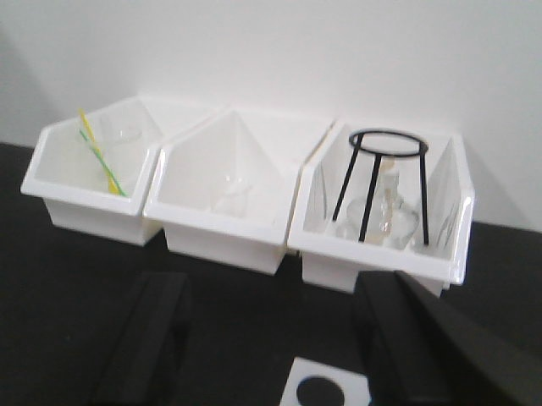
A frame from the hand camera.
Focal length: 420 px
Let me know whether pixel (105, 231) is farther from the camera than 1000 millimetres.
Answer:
no
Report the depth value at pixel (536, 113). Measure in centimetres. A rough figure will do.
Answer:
The camera is 49 centimetres from pixel (536, 113).
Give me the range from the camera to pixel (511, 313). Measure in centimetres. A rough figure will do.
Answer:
The camera is 40 centimetres from pixel (511, 313).
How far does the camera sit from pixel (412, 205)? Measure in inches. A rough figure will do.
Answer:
Roughly 19 inches from the viewpoint.
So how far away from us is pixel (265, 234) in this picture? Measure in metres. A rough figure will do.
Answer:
Its depth is about 0.40 metres.
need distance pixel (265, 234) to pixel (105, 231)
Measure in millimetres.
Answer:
Roughly 206 millimetres in a straight line.
